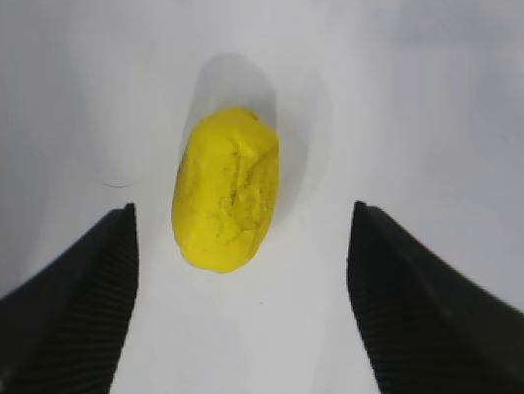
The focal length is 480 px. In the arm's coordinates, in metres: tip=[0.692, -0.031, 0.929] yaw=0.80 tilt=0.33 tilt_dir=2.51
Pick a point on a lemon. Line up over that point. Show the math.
Lemon: at (226, 187)
Going straight down, the gripper lands at: (246, 186)
Gap right in the picture ≈ -0.008 m
Gap up in the picture ≈ -0.001 m
Picture right, in the arm's axes = (cos(yaw), sin(yaw)) = (cos(0.80), sin(0.80)) = (0.697, 0.717)
Picture up, in the arm's axes = (-sin(yaw), cos(yaw)) = (-0.717, 0.697)
Move = gap right · picture right + gap up · picture up = -0.008 · (0.697, 0.717) + (-0.001) · (-0.717, 0.697) = (-0.005, -0.006) m
New position = tip + move = (0.692, -0.031) + (-0.005, -0.006) = (0.687, -0.037) m
Distance to move = √((-0.005)² + (-0.006)²) = 0.008 m
Lined up before moving (within 0.02 m)? 0.008 < 0.02, so yes
